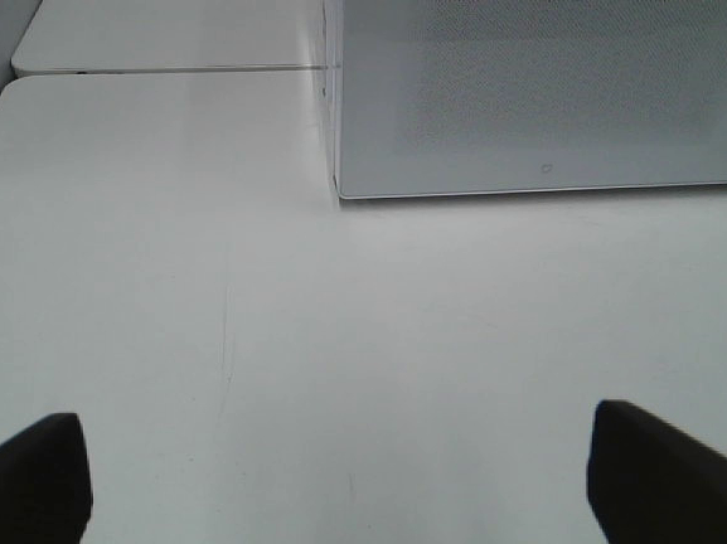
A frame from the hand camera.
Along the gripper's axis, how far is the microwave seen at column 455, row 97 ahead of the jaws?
About 37.6 cm.
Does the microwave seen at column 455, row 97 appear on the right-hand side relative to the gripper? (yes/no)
Yes.
